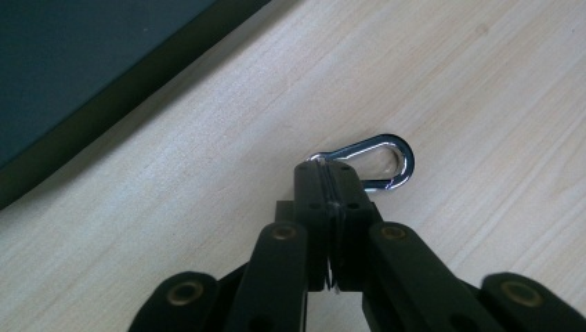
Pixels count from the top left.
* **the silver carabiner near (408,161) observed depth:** 13 centimeters
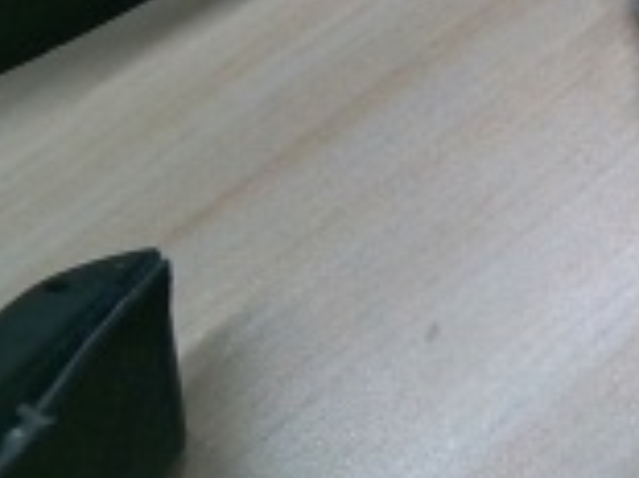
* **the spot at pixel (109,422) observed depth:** 8 centimeters
